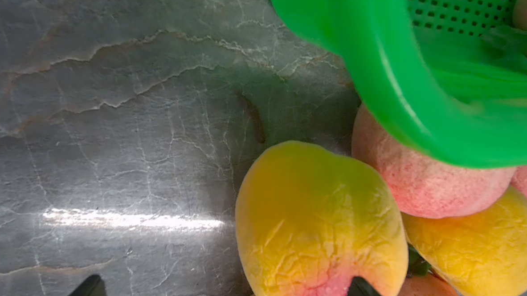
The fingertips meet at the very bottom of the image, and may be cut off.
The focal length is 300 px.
Q1. What is the separation between the fingertips and the yellow peach seen at (313,229)?
A. 4.2 centimetres B. 8.0 centimetres
A1. A

